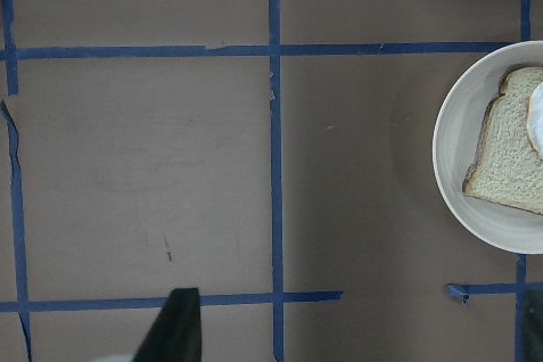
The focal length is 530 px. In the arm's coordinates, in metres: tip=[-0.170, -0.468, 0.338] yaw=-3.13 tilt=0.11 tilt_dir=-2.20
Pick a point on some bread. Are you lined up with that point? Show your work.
Bread: pixel (509, 175)
Spot straight below the gripper: (308, 164)
Error right in the image: about 0.185 m
Error up in the image: about -0.013 m
Image right, in the arm's axes = (cos(yaw), sin(yaw)) = (cos(-3.13), sin(-3.13)) = (-1.000, -0.012)
Image up, in the arm's axes = (-sin(yaw), cos(yaw)) = (0.012, -1.000)
Move = error right * image right + error up * image up = 0.185 * (-1.000, -0.012) + (-0.013) * (0.012, -1.000) = (-0.185, 0.011) m
Target = tip + move = (-0.170, -0.468) + (-0.185, 0.011) = (-0.355, -0.457) m
Length of the move = sqrt((-0.185)^2 + 0.011^2) = 0.185 m
Lined up (within 0.02 m)? 0.185 >= 0.02, so no
